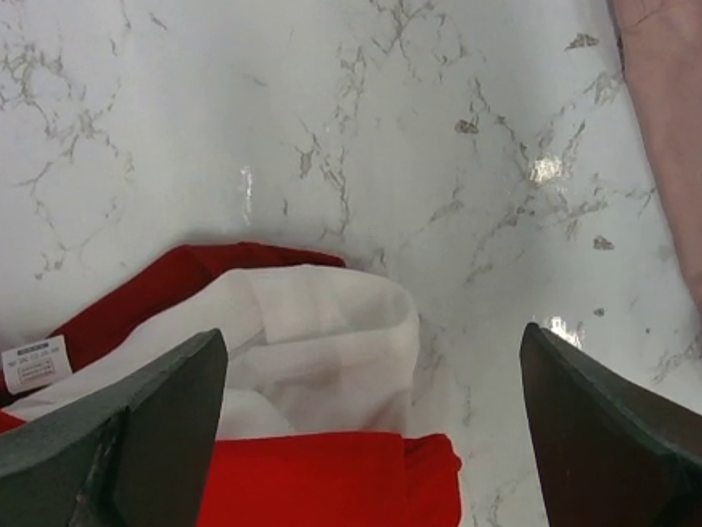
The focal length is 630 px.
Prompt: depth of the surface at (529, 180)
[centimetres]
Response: 28.4 centimetres.

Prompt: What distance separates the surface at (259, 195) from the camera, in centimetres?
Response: 28.0 centimetres.

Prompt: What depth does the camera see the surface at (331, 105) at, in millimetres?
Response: 273 millimetres.

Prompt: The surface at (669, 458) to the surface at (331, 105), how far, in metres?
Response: 0.224 metres.

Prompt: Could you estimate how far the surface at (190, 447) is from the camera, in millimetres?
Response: 123 millimetres.

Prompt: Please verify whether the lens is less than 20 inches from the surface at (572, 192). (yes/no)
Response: Yes.

